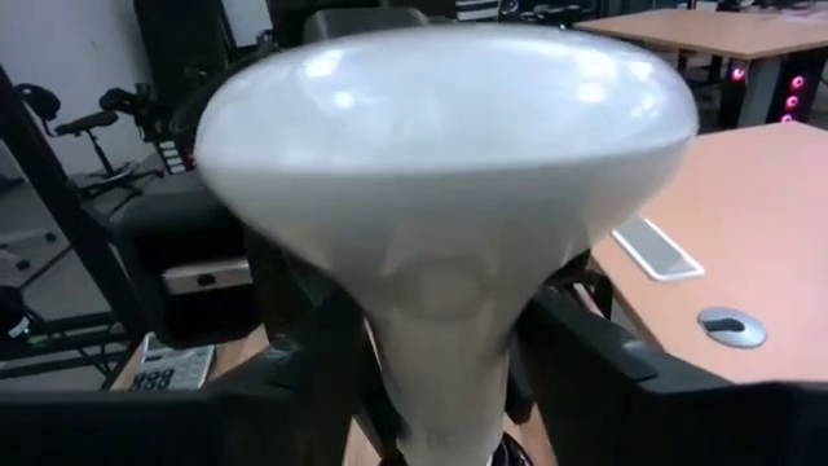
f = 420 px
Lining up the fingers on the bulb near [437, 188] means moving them 0.01m to the left and 0.04m up.
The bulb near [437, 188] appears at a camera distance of 0.06m.
